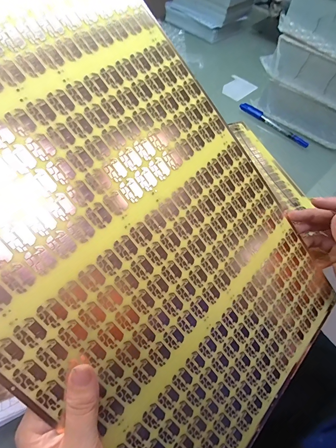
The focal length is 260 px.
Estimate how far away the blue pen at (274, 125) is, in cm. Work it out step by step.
Opposite edges: (240, 103), (308, 145)
True size across the line of sight: about 13.8 cm
Size in pixels = sqrt((308 - 240)^2 + (145 - 103)^2) = 80 px
Depth = focal length * true size / size in pixels = 260 * 13.8 / 80 = 44.9 cm
